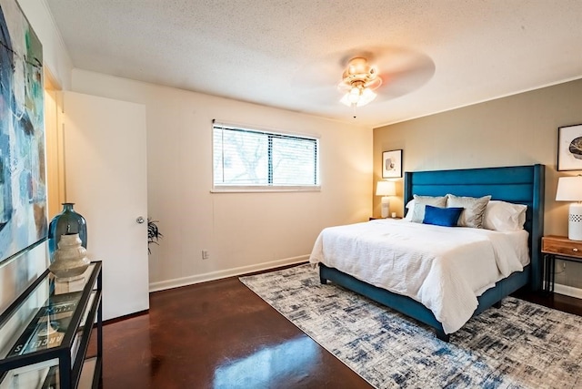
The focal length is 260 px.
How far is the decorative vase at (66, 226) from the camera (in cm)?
166.4
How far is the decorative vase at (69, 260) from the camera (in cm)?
147.6
